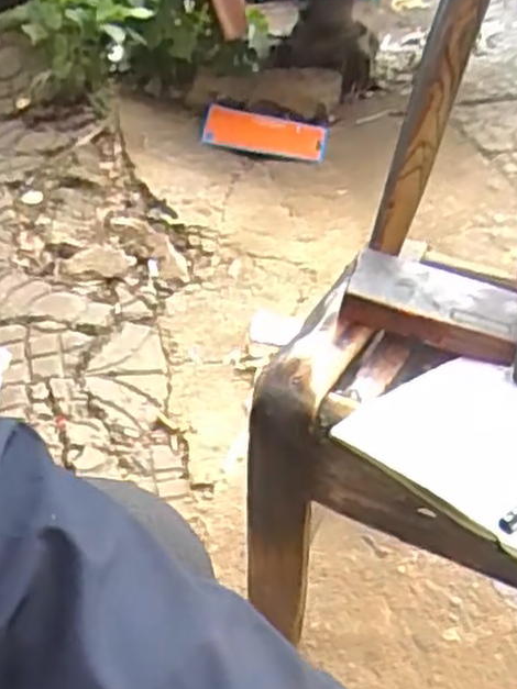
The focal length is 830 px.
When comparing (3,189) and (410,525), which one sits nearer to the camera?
(410,525)

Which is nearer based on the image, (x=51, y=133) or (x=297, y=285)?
(x=297, y=285)

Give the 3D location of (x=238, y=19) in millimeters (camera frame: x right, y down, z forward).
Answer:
(-41, -628, 1706)

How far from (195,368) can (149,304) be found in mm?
139

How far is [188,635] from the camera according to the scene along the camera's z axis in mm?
259

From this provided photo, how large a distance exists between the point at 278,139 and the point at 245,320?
0.559m

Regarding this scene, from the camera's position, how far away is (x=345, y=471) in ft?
2.052

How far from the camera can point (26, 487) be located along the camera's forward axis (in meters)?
0.257

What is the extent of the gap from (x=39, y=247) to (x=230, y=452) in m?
0.513

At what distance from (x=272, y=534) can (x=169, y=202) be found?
80.2 cm

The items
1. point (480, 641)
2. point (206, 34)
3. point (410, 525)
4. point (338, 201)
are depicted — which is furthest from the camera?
point (206, 34)

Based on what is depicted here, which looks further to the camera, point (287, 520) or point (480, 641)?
point (480, 641)

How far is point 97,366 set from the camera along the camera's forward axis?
1.082 meters

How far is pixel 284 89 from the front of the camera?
67.00 inches

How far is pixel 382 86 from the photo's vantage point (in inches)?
74.79

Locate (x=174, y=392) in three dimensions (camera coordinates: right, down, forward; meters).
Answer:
(-0.108, 0.063, 1.066)

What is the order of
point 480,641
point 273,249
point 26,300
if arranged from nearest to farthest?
point 480,641 → point 26,300 → point 273,249

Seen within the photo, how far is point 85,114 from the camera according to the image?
1.603 meters

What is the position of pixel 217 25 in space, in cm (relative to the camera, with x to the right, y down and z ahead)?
(-8.6, -65.0, 180.0)

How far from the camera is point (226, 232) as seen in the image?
1.336 metres

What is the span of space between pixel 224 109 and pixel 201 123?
2.17 inches

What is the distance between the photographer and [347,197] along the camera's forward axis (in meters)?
1.481

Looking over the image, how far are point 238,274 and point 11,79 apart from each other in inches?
28.81
